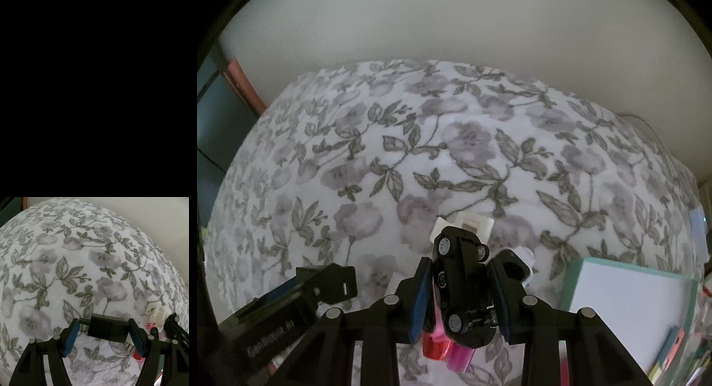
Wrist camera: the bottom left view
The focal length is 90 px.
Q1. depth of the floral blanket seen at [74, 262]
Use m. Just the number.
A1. 0.173

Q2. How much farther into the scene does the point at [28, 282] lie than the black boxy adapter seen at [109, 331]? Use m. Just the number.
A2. 0.044

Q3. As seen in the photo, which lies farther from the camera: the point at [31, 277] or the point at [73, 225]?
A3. point at [73, 225]

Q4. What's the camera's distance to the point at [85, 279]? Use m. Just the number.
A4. 0.168

